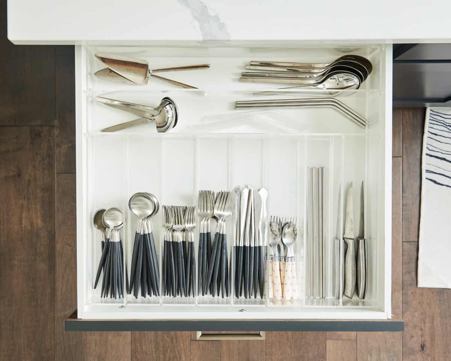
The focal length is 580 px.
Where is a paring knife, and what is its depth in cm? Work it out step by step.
Pixel: (349, 246)
Edges: (349, 297), (350, 182)
Size in pixels = √((350 − 349)² + (297 − 182)²) = 115 px
True size ≈ 22.7 cm
Depth = focal length × true size ÷ size in pixels = 580 × 22.7 ÷ 115 = 114.5 cm
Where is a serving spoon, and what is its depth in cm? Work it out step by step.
Pixel: (317, 65)
Edges: (250, 64), (370, 62)
Size in pixels = √((370 − 250)² + (64 − 62)²) = 120 px
True size ≈ 23.8 cm
Depth = focal length × true size ÷ size in pixels = 580 × 23.8 ÷ 120 = 115.0 cm
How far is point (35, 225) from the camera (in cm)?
133.9
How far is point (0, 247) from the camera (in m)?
1.339
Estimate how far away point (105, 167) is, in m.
1.179
